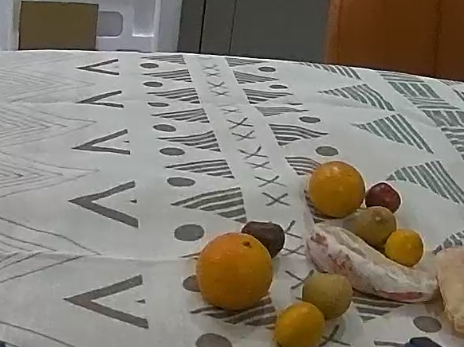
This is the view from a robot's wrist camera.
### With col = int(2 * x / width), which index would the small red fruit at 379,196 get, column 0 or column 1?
column 1

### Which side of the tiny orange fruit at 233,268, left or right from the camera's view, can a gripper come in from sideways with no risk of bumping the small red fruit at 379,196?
left

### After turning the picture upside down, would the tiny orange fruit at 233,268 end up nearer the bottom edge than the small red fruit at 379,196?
no

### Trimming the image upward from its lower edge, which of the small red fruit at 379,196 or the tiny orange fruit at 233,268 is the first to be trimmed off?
the tiny orange fruit

